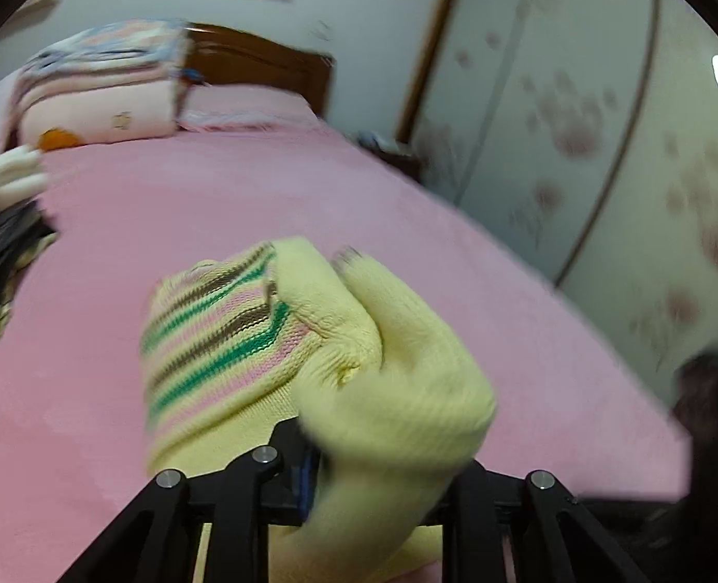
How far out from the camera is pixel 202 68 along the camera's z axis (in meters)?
1.120

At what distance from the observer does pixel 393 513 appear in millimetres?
60

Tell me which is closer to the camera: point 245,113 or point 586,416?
point 586,416

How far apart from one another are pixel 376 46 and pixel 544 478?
2.074 m

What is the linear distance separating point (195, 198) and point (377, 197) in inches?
16.05

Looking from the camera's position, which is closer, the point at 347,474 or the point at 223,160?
the point at 347,474

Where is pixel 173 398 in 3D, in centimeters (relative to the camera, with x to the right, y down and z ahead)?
(-7.9, 4.4, 11.4)

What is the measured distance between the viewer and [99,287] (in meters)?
0.262

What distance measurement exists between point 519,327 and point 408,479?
0.407 m

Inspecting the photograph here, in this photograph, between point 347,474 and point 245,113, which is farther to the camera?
point 245,113

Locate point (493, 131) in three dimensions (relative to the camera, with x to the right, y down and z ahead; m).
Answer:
(0.648, -0.786, 1.320)

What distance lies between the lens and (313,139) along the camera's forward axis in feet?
3.869

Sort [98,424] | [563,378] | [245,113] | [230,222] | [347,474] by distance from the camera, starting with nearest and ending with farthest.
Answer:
[347,474]
[98,424]
[563,378]
[230,222]
[245,113]

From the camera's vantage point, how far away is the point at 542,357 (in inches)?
14.18

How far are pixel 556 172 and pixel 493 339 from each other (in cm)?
108.5

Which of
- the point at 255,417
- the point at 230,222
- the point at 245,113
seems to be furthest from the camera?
the point at 245,113

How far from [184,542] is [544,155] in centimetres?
146.7

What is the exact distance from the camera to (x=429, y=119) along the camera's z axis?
173.0 cm

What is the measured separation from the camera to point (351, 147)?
4.068ft

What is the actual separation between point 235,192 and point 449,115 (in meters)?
1.502

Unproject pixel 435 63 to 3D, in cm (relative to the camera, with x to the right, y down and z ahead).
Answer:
(48.4, -144.9, 161.3)

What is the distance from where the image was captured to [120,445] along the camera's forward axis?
0.148 m

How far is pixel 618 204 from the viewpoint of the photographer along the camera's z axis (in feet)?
2.746
